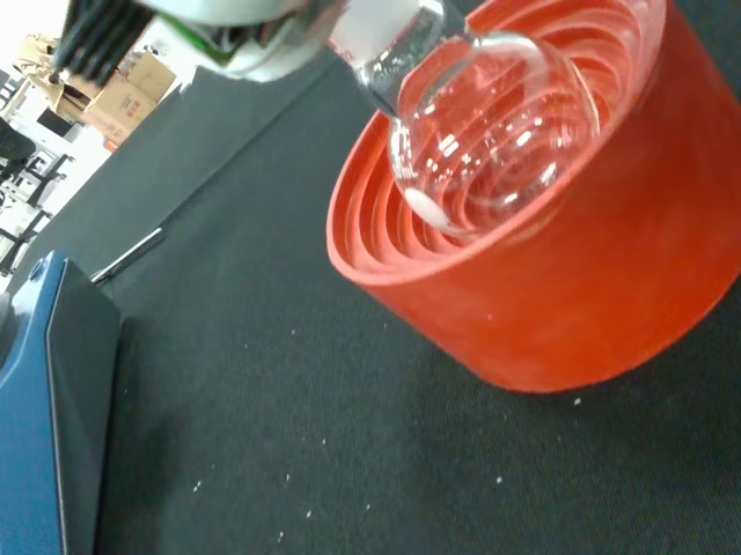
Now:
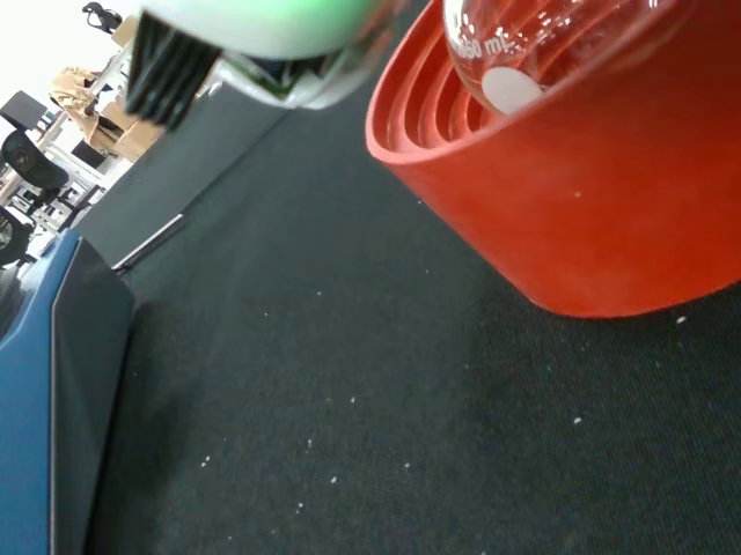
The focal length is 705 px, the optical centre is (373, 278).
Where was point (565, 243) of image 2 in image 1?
[486, 344]
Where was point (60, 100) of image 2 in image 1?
[24, 67]
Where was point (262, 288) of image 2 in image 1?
[241, 318]
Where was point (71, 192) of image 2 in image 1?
[38, 161]
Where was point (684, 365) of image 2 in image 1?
[577, 441]
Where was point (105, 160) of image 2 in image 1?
[72, 127]
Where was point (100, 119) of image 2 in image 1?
[65, 87]
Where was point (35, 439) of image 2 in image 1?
[43, 467]
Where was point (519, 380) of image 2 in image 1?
[456, 439]
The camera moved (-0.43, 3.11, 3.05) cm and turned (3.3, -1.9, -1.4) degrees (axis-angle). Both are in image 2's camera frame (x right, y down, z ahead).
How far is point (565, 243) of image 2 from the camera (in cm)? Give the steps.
Same point in image 1: (486, 344)
Lens distortion: small
Without the rotation = (486, 344) rotated by (-3.3, 1.9, 1.4) degrees = (509, 389)
Shift in y = 389 - 243 = 146 px
Pixels from centre = 389 - 278 = 111 px
Depth = (focal length × move down - pixels from centre × move ahead) / shift = (705 × 3.11 - 111 × 3.05) / 146 = (2192.55 - 338.55) / 146 = 1854 / 146 = 12.7 cm
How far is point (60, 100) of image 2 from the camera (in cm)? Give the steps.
Same point in image 1: (24, 67)
Lens distortion: small
Without the rotation = (24, 67) rotated by (-3.3, 1.9, 1.4) degrees = (62, 106)
Shift in y = 106 - 100 = 6 px, too small to triangulate
Estimated depth ≈ 438.3 cm
